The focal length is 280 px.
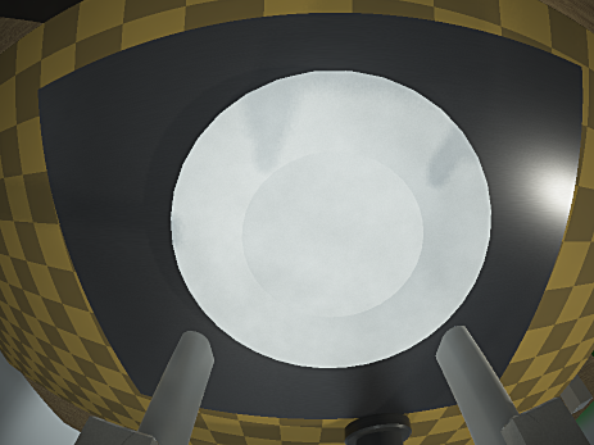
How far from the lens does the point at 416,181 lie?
0.550 feet

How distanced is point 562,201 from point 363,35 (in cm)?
21.7

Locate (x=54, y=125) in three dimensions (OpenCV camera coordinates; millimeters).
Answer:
(-220, -88, 174)

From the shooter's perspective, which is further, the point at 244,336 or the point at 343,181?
the point at 244,336

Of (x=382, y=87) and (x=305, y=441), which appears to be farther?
(x=305, y=441)

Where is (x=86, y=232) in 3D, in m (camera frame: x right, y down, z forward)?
(-0.198, 0.010, 0.211)

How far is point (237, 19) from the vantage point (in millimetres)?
143

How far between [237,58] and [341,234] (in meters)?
0.135

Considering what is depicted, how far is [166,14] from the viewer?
141mm

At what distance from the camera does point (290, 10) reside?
0.457ft

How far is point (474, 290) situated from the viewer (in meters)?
0.202

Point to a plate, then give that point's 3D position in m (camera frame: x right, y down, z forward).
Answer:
[331, 219], at (0.023, -0.002, 0.184)

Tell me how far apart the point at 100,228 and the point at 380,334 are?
0.259 metres

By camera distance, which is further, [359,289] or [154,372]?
[154,372]

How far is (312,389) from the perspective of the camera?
0.852 feet

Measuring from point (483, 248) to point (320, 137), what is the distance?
5.42 inches

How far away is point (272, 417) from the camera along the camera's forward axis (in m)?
0.290

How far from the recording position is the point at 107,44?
149mm
